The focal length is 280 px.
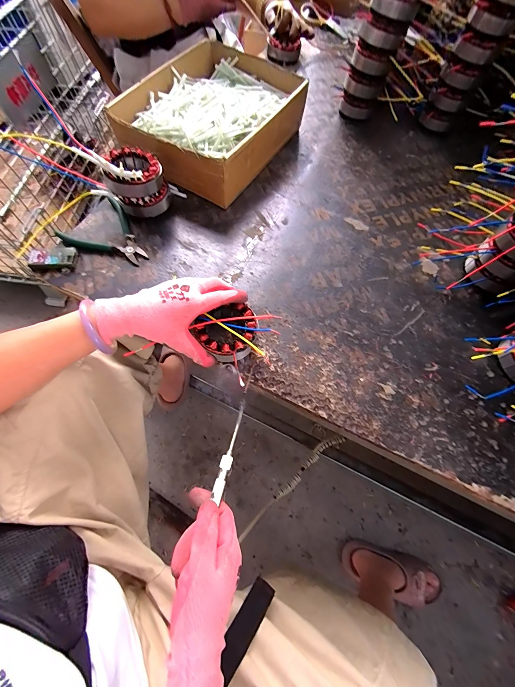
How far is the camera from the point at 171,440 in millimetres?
868

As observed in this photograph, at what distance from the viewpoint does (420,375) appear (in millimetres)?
397

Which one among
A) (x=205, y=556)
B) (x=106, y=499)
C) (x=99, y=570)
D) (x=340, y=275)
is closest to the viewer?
(x=205, y=556)

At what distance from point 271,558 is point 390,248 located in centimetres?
81.3

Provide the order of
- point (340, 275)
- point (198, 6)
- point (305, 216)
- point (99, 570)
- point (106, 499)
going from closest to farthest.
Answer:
point (99, 570) → point (106, 499) → point (340, 275) → point (305, 216) → point (198, 6)

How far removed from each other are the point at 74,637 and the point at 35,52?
53.61 inches

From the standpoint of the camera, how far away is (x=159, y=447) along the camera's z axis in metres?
0.89

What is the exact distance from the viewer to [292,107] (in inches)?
20.58

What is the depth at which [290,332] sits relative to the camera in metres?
0.42

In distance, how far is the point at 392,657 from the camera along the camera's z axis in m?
0.42

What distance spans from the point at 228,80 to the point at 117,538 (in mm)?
855

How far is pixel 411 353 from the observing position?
41.1cm

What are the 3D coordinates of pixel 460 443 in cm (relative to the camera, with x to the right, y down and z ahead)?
(26.3, 13.0, 35.9)

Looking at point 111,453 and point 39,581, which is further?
point 111,453

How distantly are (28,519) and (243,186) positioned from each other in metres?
0.58

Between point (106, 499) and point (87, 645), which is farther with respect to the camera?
point (106, 499)

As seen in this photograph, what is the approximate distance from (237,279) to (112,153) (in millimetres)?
272

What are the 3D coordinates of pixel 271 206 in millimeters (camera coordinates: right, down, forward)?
(26, -255, 516)

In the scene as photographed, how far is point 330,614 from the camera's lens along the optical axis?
49.3cm

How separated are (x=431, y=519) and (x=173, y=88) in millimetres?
1213

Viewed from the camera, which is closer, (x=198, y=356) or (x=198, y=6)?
(x=198, y=356)

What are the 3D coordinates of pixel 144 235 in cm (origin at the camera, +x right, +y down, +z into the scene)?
(-19.2, -18.3, 46.9)

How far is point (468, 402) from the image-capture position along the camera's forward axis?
38.6 cm
